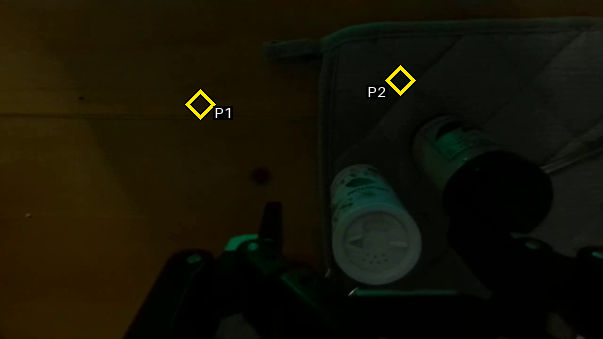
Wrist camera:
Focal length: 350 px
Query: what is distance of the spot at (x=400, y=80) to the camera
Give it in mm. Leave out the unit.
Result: 230
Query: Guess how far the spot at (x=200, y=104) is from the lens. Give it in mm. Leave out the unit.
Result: 245
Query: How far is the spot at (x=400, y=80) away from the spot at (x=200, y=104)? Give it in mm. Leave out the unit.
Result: 139
